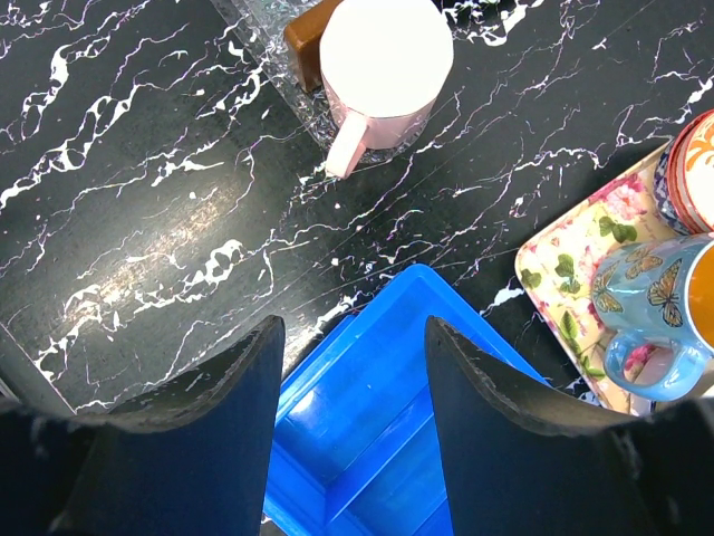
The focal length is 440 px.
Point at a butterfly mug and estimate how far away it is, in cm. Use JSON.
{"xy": [648, 298], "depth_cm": 30.6}
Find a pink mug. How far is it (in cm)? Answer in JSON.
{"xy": [385, 49], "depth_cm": 26.9}
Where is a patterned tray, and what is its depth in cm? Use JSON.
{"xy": [556, 262], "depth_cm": 38.8}
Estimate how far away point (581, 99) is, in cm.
39.5
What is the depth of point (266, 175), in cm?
38.1
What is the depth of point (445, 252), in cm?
38.8
